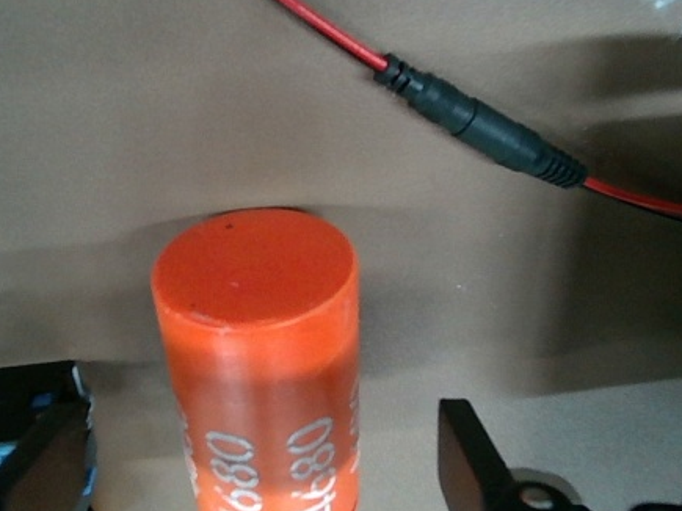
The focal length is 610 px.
Estimate the distance between the fingertips and the orange cylinder at (259,383).
[A] 9 centimetres
[B] 5 centimetres
=> B
